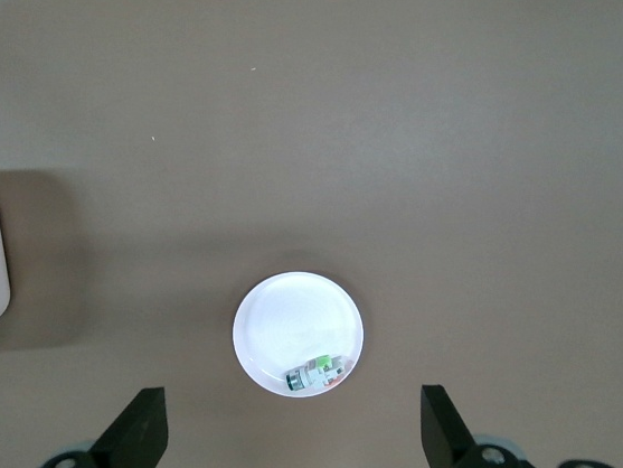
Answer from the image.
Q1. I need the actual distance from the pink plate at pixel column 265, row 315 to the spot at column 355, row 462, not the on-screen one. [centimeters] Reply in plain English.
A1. About 26.8cm.

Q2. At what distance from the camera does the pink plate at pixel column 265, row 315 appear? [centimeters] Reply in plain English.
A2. That's 61.6cm.

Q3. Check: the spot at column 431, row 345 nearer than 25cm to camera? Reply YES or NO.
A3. NO

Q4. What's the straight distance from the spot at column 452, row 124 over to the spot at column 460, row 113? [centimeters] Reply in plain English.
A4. I'd say 1.8cm.

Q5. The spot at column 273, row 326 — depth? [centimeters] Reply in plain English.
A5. The depth is 61.8cm.

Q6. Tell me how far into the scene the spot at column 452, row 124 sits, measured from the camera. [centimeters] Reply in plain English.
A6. 58.5cm.

